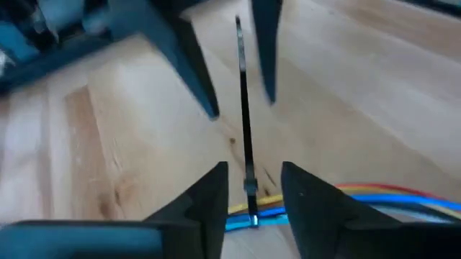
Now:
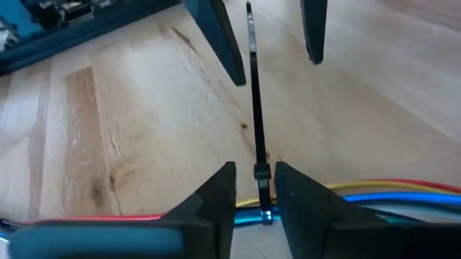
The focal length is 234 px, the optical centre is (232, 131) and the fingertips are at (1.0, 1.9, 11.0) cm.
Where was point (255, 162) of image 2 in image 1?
[244, 175]
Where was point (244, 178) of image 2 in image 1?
[235, 187]
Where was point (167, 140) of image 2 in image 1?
[164, 156]
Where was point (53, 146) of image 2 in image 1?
[59, 165]
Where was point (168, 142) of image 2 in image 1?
[165, 158]
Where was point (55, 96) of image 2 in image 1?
[56, 116]
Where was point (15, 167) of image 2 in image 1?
[25, 187]
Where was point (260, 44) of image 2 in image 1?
[249, 61]
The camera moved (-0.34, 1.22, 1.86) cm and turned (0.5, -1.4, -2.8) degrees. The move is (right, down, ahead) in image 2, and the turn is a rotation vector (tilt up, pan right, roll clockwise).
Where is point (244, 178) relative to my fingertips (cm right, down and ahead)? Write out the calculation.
Same point in image 1: (235, 187)
Lens distortion: small, but the parallax is too slight for a reliable depth
Estimated depth ≈ 13.0 cm
Right of the camera = (x − centre x) × depth ÷ focal length = (244 − 232) × 13.0 ÷ 234 = 0.7 cm
Down from the camera = (y − centre y) × depth ÷ focal length = (178 − 131) × 13.0 ÷ 234 = 2.6 cm
From the fingertips = (right, down, depth) − fingertips = (0.7, 2.6, 13.0) − (1.0, 1.9, 11.0) = (-0.3, 0.7, 2.0) cm
Would the fingertips close on that exact spot? no
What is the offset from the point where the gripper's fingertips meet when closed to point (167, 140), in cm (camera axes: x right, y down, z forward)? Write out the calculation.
Same point in image 1: (164, 156)
Lens distortion: small
Without the rotation = (164, 156) rotated by (-0.5, 1.4, 2.8) degrees = (169, 155)
Parallax in y = 155 − 140 = 15 px
Pixels from centre = 155 − 131 = 24 px
Depth = (focal length × move down − pixels from centre × move ahead) ÷ parallax = (234 × 1.22 − 24 × 1.86) ÷ 15 = (285.48 − 44.64) ÷ 15 = 240.84 ÷ 15 = 16.1 cm
Right of the camera = (x − centre x) × depth ÷ focal length = (167 − 232) × 16.1 ÷ 234 = -4.5 cm
Down from the camera = (y − centre y) × depth ÷ focal length = (140 − 131) × 16.1 ÷ 234 = 0.6 cm
From the fingertips = (right, down, depth) − fingertips = (-4.5, 0.6, 16.1) − (1.0, 1.9, 11.0) = (-5.5, -1.3, 5.1) cm
Would the fingertips close on that exact spot? no
